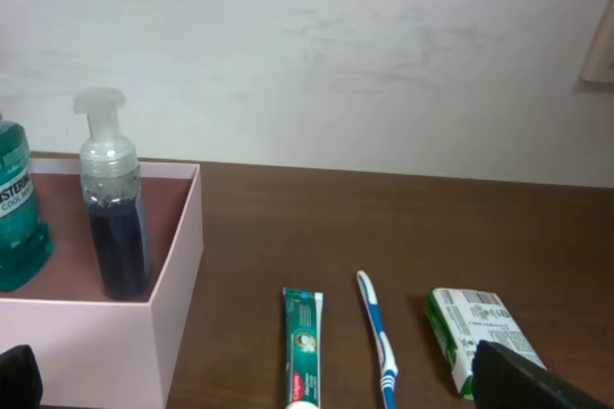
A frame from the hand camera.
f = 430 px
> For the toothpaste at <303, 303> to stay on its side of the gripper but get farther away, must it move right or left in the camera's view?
right
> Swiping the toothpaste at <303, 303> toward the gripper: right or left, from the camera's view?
left
